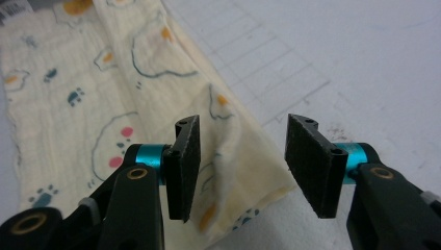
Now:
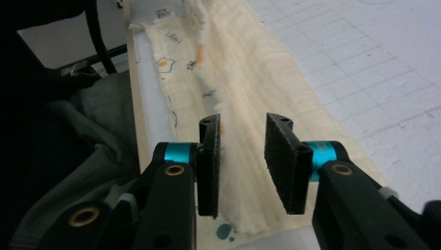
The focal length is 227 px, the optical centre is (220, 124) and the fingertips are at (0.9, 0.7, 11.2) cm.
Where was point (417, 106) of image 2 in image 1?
[295, 93]
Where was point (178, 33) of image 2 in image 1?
[35, 35]
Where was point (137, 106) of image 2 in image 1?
out of view
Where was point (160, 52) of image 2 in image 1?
[11, 63]
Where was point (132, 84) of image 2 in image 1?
out of view
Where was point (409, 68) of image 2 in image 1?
[288, 48]
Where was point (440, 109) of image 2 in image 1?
[316, 94]
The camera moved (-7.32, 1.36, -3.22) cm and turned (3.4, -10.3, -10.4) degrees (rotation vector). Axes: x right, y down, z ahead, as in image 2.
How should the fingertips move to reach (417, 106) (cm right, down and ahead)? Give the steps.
Match in image 1: (295, 93)
Lens distortion: small
Without the rotation = (295, 93) rotated by (-3.4, 10.3, 10.4) degrees = (347, 124)
Disparity in x = 347 − 417 = -70 px
Pixels from centre = 347 − 220 = 127 px
Depth = (focal length × move right − pixels from centre × move ahead) ÷ disparity = (227 × (-7.32) − 127 × (-3.22)) ÷ (-70) = (-1661.64 − (-408.94)) ÷ (-70) = -1252.7 ÷ (-70) = 17.9 cm
Right of the camera ≈ 15.7 cm
Down from the camera ≈ -1.4 cm
From the fingertips = (right, down, depth) − fingertips = (15.7, -1.4, 17.9) − (0.9, 0.7, 11.2) = (14.8, -2.1, 6.7) cm
Would closing now pinch that exact spot? no
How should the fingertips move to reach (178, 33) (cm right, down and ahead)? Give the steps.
Match in image 1: (35, 35)
Lens distortion: small
Without the rotation = (35, 35) rotated by (-3.4, 10.3, 10.4) degrees = (112, 35)
Disparity in x = 112 − 178 = -66 px
Pixels from centre = 112 − 220 = -108 px
Depth = (focal length × move right − pixels from centre × move ahead) ÷ disparity = (227 × (-7.32) − (-108) × (-3.22)) ÷ (-66) = (-1661.64 − 347.76) ÷ (-66) = -2009.4 ÷ (-66) = 30.4 cm
Right of the camera = (x − centre x) × depth ÷ focal length = (178 − 220) × 30.4 ÷ 227 = -5.6 cm
Down from the camera = (y − centre y) × depth ÷ focal length = (33 − 124) × 30.4 ÷ 227 = -12.2 cm
From the fingertips = (right, down, depth) − fingertips = (-5.6, -12.2, 30.4) − (0.9, 0.7, 11.2) = (-6.5, -12.9, 19.2) cm
Would closing now pinch that exact spot? no
